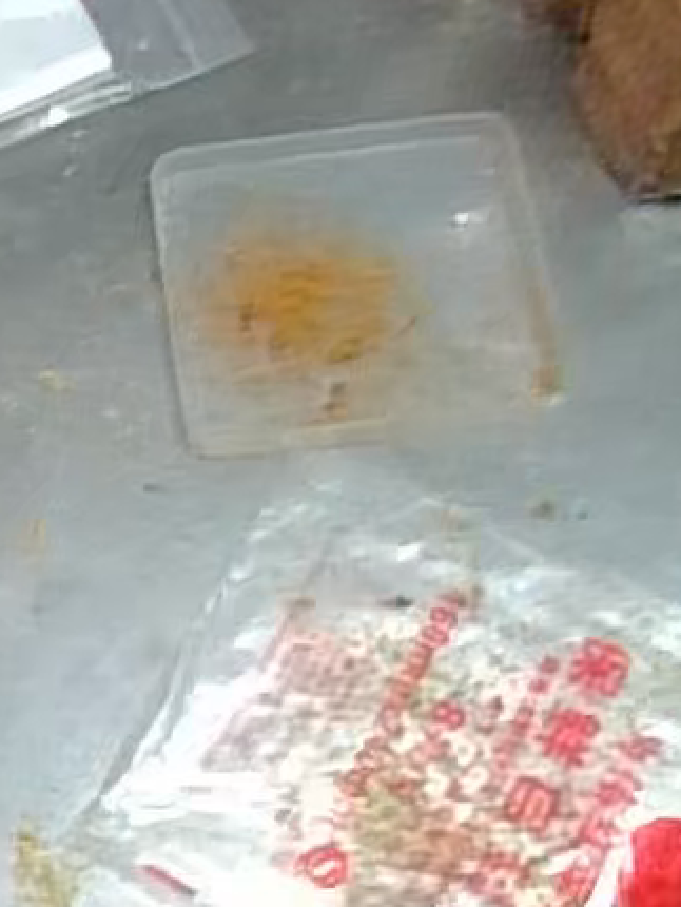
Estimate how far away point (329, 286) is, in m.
0.583
